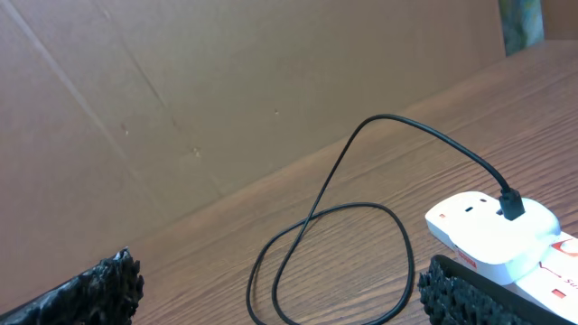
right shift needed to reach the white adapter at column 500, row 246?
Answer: yes
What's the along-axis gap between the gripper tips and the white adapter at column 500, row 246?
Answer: 94 millimeters
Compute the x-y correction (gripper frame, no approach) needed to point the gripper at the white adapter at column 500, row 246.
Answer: right by 154 millimeters, down by 72 millimeters
